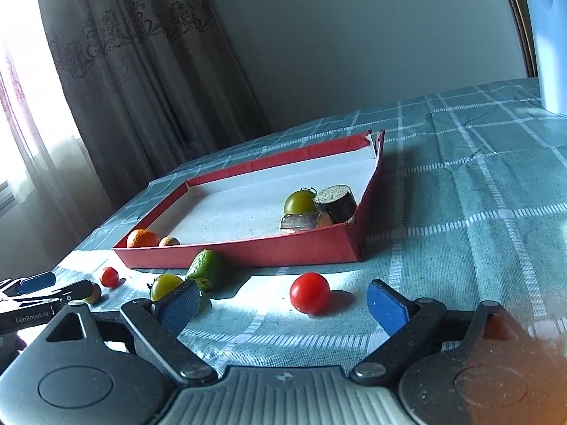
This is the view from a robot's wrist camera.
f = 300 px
Input: If x-coordinates increased from the right edge toward the left edge, would the green fruit @ [162, 282] have a lower x-coordinate than the small red tomato @ [310, 292]?
Output: no
Input: Passing an item from the spot of the small red tomato @ [310, 292] to the spot of the green fruit @ [162, 282], which image direction does it move: right or left?
Output: left
